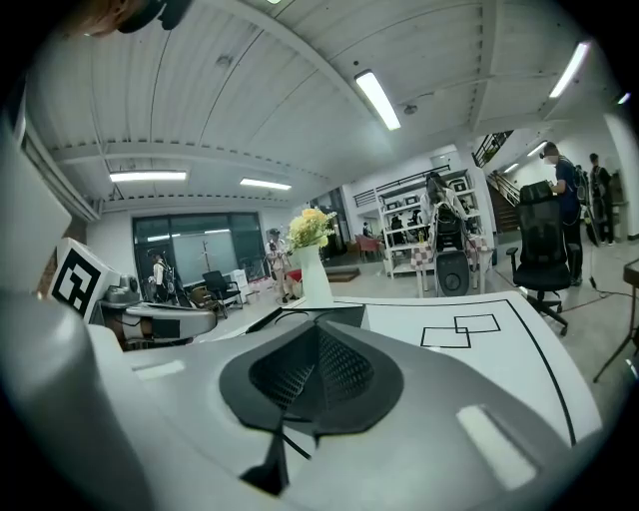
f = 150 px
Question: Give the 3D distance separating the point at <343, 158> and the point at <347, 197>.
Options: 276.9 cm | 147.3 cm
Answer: 276.9 cm

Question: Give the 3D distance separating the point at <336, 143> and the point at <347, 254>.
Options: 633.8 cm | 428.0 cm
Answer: 428.0 cm

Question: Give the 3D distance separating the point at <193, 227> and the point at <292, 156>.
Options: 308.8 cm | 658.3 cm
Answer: 308.8 cm

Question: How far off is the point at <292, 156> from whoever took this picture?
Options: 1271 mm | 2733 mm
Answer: 2733 mm

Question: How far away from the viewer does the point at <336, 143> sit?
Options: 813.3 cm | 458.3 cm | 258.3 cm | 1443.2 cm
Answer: 258.3 cm

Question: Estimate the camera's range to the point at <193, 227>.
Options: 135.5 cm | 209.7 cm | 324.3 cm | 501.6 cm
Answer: 324.3 cm

